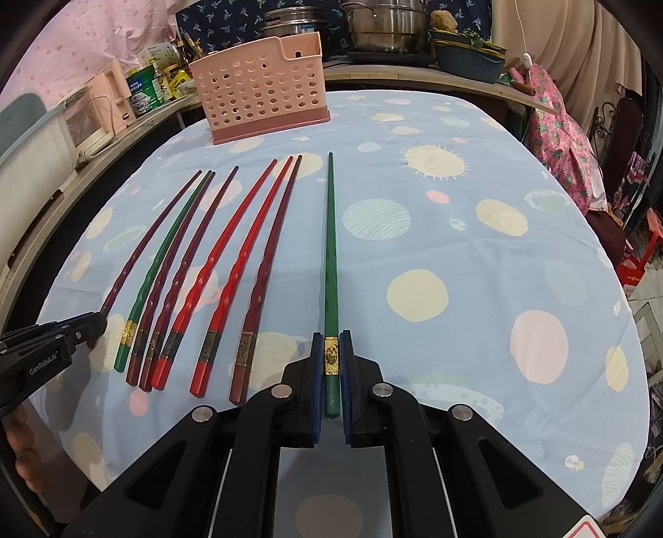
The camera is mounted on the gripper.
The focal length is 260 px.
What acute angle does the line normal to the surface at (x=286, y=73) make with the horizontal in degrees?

Roughly 1°

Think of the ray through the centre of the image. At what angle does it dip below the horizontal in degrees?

Roughly 51°

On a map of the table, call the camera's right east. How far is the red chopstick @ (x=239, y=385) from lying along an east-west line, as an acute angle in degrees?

Roughly 81°

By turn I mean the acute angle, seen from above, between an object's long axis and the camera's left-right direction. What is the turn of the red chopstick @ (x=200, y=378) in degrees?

Roughly 72°

